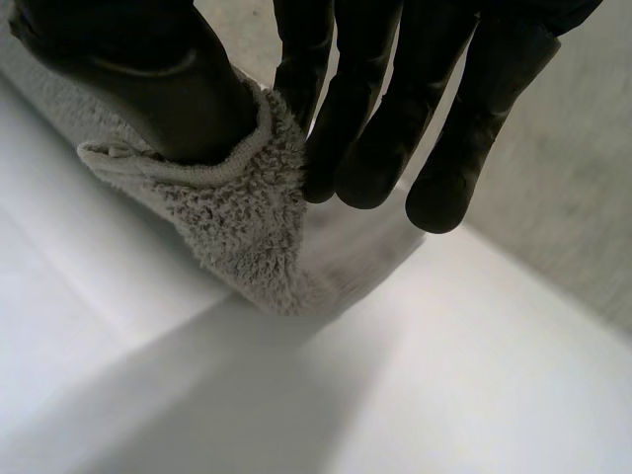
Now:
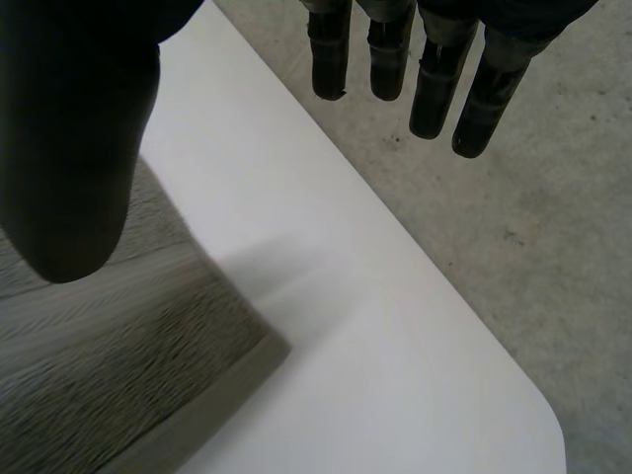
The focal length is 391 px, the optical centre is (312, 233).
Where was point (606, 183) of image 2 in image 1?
out of view
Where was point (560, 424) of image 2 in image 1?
out of view
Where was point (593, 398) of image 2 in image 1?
out of view
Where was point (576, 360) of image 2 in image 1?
out of view
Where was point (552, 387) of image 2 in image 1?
out of view
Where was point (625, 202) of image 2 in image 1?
out of view
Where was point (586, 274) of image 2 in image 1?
out of view
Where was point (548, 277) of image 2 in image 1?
out of view
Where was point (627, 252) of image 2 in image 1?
out of view
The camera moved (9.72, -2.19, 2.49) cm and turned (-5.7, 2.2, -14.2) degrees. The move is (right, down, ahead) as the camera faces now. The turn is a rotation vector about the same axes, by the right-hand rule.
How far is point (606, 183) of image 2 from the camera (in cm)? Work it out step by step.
Match in image 1: out of view, so can't triangulate
Depth by eye: about 45.1 cm
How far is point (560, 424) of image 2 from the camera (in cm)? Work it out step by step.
Match in image 1: out of view, so can't triangulate
Depth by eye: about 53.0 cm
